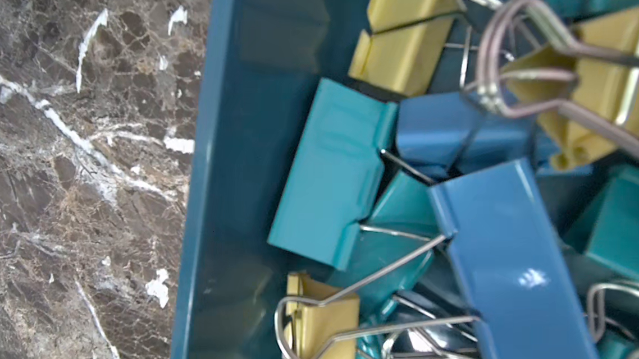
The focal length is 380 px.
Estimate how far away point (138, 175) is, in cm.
18.4
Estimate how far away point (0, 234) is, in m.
0.236
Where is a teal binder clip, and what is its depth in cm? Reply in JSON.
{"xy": [336, 172], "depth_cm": 11.6}
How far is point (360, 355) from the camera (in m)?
0.121
